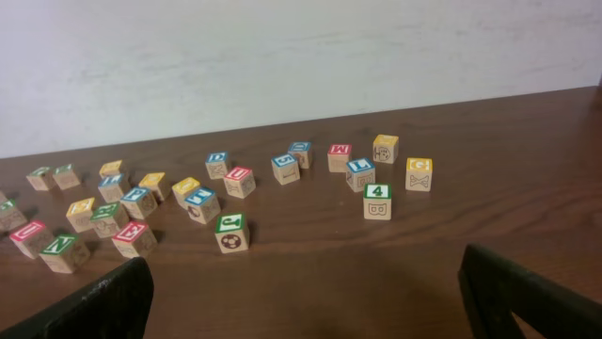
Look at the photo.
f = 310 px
Query: To slide the cube seen at (134, 240) toward the red-lettered block seen at (239, 179), which way should I push it, right or left, from the camera's view?
Result: right
Query: In a Cartesian frame with y pointing up over the image, would subtracting the y of the cube seen at (134, 240) from the y of the red-lettered block seen at (239, 179) give a negative or positive number?
Result: positive
Query: To put the cube seen at (134, 240) dead centre, is aiming the camera a bit more to the left the correct fix?
Result: yes
